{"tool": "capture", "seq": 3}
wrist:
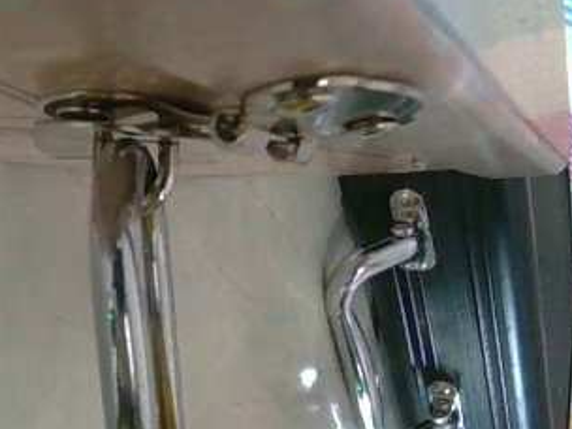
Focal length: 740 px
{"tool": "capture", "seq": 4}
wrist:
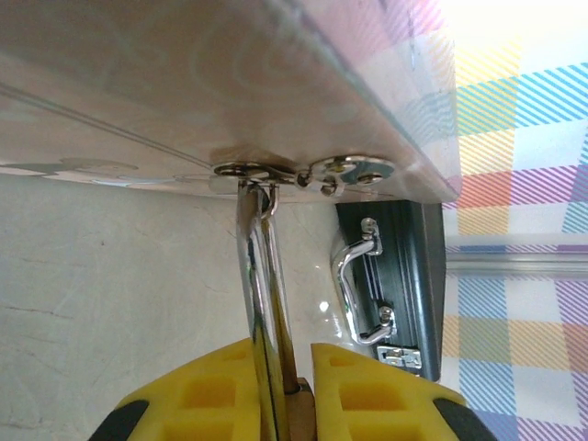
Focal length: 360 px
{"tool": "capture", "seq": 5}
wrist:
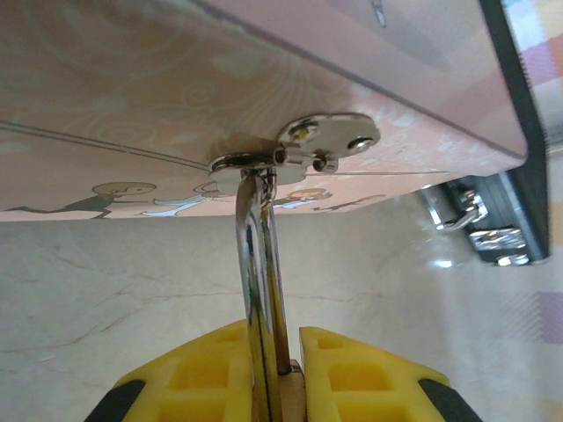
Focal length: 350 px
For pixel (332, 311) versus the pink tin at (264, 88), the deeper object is pixel (332, 311).
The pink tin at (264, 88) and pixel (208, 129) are 1.5 cm apart.
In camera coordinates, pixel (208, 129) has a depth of 6.1 cm.
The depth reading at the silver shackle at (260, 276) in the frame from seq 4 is 6.8 cm.
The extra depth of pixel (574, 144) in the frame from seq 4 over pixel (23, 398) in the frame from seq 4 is 43.9 cm.
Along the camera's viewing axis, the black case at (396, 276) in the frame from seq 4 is 30.2 cm out.
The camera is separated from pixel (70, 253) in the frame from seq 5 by 11.1 cm.
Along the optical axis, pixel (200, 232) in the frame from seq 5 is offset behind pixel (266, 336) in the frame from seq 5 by 7.6 cm.
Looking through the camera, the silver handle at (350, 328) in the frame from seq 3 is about 27.8 cm away.
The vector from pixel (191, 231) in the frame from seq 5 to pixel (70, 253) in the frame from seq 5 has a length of 4.5 cm.
